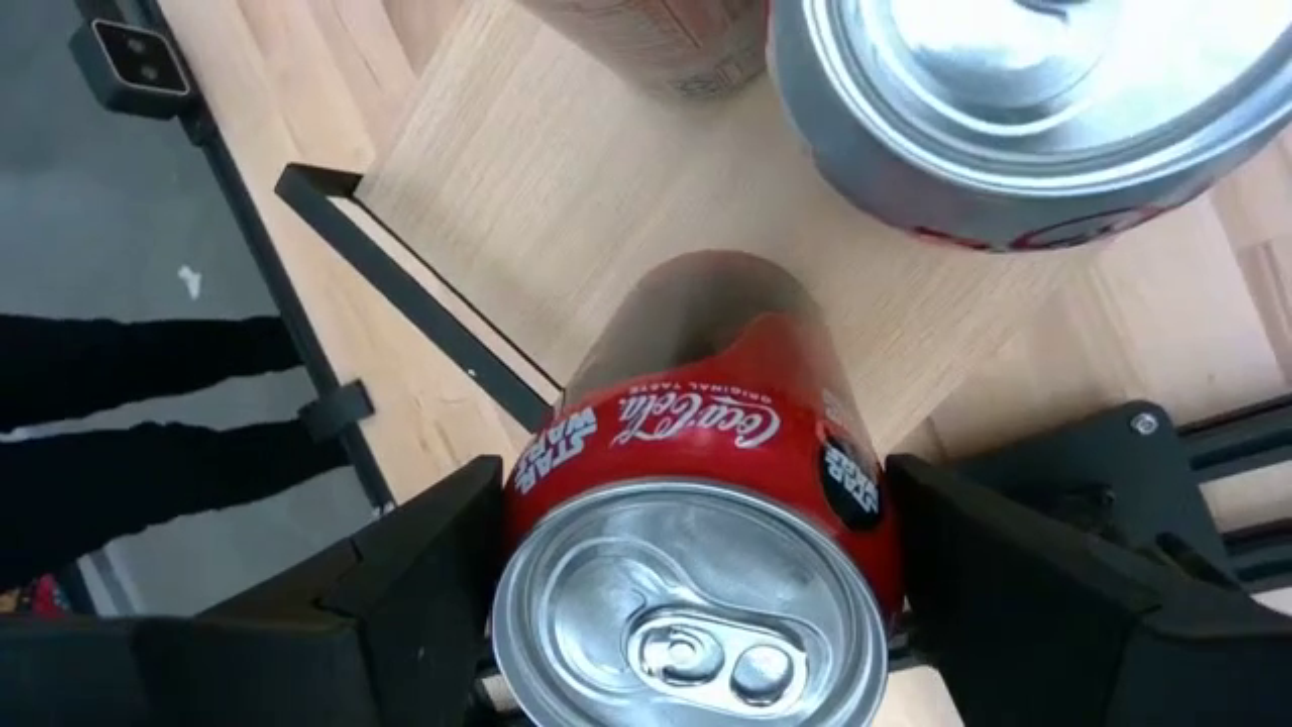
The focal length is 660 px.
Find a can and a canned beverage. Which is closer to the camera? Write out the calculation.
Can: at (683, 47), depth ~ 14.7 cm
Canned beverage: at (697, 604), depth ~ 8.3 cm
Depths: 8.3 < 14.7
Closer: canned beverage
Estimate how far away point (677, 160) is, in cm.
20.1
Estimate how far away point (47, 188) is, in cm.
163.3
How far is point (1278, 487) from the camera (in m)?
0.290
